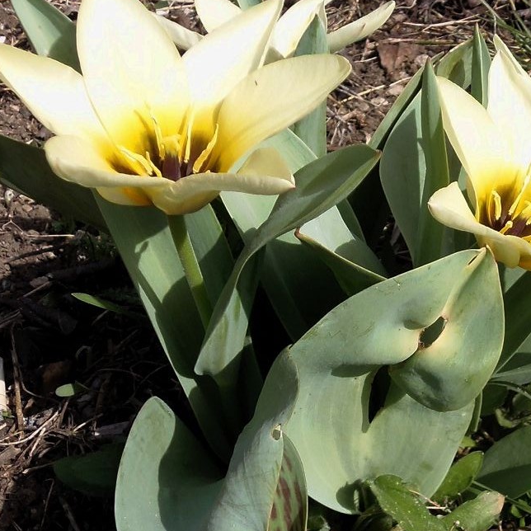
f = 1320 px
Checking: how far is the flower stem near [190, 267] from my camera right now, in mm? 402 millimetres
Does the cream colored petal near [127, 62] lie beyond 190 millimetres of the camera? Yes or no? yes
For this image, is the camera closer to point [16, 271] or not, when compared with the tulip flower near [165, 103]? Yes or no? no
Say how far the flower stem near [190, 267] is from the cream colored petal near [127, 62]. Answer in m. 0.064 metres
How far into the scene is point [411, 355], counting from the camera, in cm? 39.7 centimetres
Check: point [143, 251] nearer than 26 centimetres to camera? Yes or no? no
